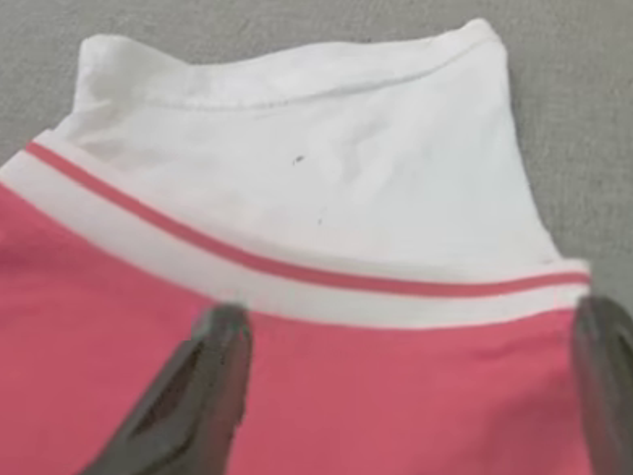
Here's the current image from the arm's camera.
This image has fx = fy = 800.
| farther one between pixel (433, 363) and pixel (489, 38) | Pixel (489, 38). |
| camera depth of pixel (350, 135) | 24 cm. |
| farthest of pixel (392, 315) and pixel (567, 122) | Pixel (567, 122). |
